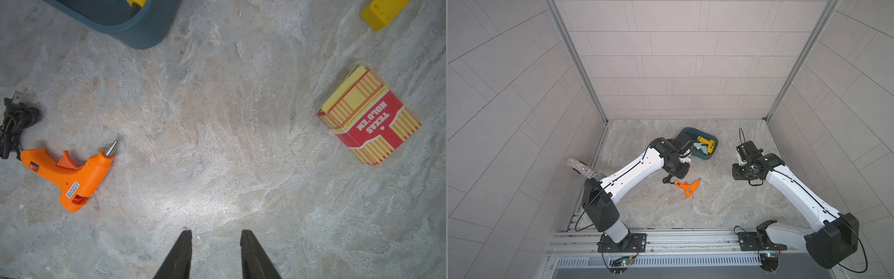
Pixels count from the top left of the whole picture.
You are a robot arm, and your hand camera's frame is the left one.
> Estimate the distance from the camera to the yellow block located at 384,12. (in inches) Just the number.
7.2
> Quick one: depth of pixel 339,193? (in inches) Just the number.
8.7
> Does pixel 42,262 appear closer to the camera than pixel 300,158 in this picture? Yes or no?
no
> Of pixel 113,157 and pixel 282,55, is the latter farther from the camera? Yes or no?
no
